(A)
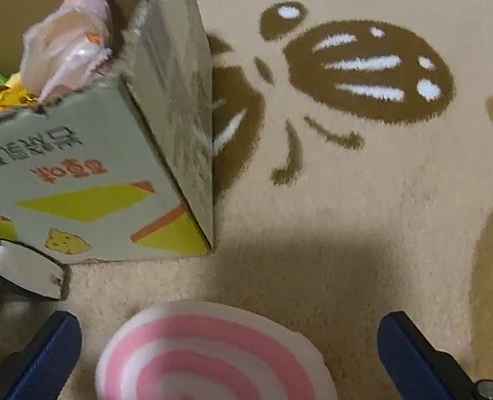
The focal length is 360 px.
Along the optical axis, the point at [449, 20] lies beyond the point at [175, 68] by 13.4 cm.
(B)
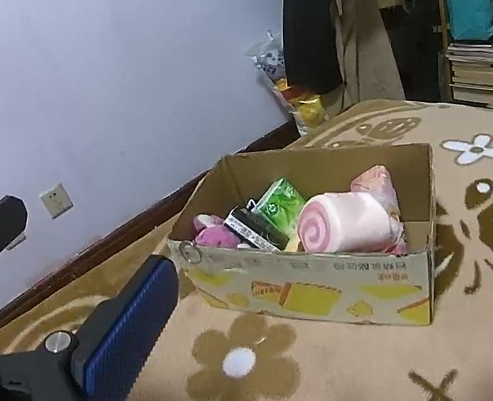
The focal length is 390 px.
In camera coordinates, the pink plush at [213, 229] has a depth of 39.1 cm.
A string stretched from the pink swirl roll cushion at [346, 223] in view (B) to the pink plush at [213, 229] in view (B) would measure 15.4 cm.
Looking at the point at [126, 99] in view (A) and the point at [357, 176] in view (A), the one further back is the point at [357, 176] in view (A).
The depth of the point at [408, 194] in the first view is 17.2 cm.
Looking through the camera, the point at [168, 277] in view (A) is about 16.7 cm away.
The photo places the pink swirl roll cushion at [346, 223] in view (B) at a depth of 28.3 cm.
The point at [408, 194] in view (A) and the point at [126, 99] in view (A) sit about 14.7 cm from each other.
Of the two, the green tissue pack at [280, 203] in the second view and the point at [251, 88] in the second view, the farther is the point at [251, 88] in the second view.
